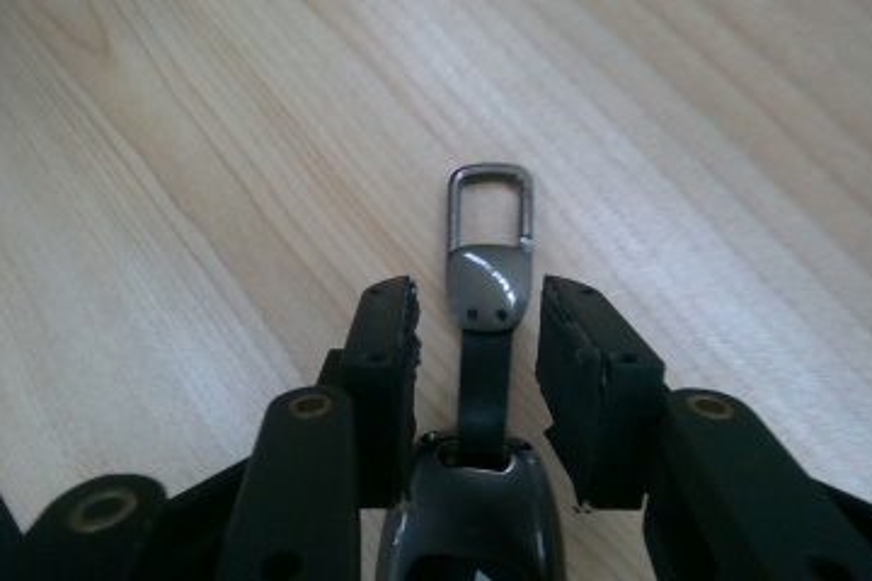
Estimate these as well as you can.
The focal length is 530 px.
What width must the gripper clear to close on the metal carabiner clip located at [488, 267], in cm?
2.0 centimeters
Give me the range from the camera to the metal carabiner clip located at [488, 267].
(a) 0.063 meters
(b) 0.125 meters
b
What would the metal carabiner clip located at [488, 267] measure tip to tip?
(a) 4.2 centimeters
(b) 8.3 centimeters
a
